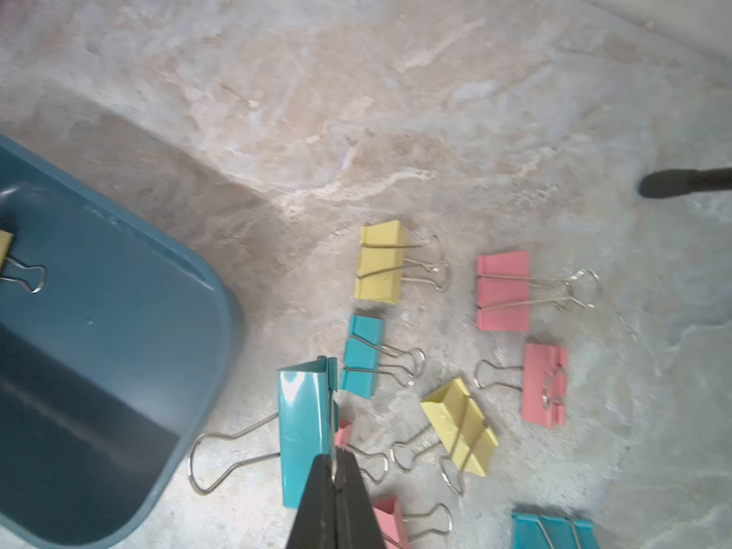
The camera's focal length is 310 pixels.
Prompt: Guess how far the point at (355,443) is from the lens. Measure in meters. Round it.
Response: 0.22 meters

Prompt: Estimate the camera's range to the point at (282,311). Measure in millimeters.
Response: 226 millimeters

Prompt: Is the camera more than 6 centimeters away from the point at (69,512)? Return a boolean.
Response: True

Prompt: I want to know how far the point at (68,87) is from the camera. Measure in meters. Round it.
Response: 0.23 meters

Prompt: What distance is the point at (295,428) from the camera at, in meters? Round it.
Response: 0.11 meters

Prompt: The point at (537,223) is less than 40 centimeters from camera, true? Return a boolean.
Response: True

